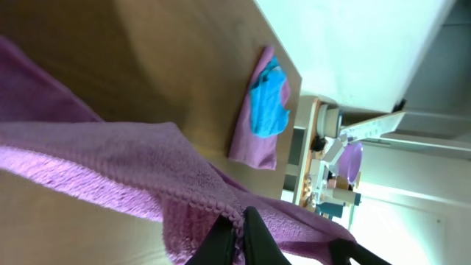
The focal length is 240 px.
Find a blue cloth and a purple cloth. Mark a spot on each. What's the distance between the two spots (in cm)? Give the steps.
Blue cloth: pixel (268, 114), depth ~ 61.5 cm
Purple cloth: pixel (252, 151), depth ~ 60.8 cm
Difference across the image ~ 10.3 cm
Depth difference = 61.5 - 60.8 = 0.7 cm
Straight-line distance = sqrt(difference across the image**2 + depth difference**2) = sqrt(10.3**2 + 0.7**2) = 10.3 cm
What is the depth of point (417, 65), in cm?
77.1
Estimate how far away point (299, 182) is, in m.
1.237
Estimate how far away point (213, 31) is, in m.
0.403
